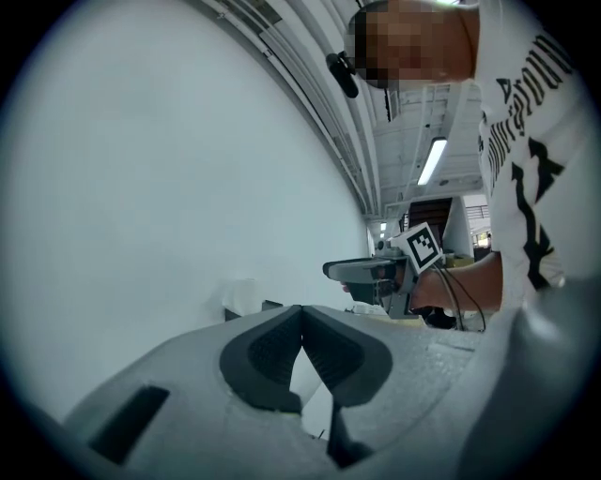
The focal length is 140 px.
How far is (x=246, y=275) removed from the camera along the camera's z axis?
18.28 inches

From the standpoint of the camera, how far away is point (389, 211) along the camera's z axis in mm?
3846

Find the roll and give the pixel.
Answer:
(243,296)

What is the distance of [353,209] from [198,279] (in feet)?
8.238

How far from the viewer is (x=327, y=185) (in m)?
1.284

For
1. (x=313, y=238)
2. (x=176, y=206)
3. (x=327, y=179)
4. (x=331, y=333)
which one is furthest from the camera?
(x=327, y=179)

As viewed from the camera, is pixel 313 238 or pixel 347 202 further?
pixel 347 202

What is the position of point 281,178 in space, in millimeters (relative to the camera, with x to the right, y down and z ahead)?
(-100, -303, 673)

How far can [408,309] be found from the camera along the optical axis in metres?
0.203

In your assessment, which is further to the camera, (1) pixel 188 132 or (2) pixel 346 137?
(2) pixel 346 137

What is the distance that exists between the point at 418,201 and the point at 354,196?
6.313ft

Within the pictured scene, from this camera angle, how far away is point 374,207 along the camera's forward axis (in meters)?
3.352

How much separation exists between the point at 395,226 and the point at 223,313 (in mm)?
6066

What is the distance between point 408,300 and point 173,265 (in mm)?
502

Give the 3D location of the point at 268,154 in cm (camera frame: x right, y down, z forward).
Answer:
(-15.4, -39.6, 59.4)

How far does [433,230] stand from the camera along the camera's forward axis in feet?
9.727

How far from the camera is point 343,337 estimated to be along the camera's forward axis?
0.067 meters

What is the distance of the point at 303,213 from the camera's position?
857 mm
